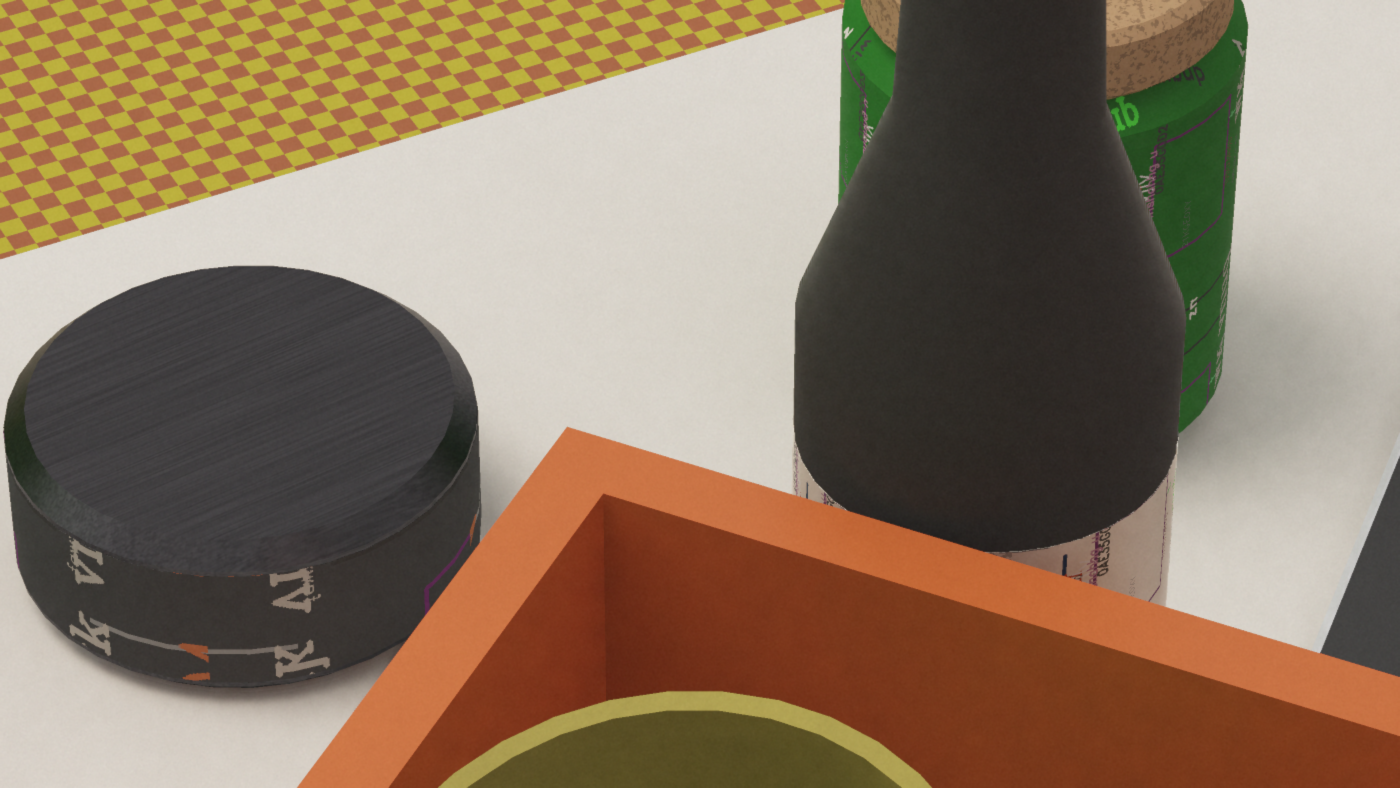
What distance separates the can seen at (243, 475) from the camera? 99.3 cm
What distance separates the spot at pixel (1229, 635) from the camera? 83.4 cm
What distance separates the spot at pixel (1150, 315) from the camera? 84.9 cm
What distance separates the spot at pixel (1155, 49) from the camera? 98.6 cm
What distance separates the spot at pixel (1174, 600) from the camera? 102.0 cm
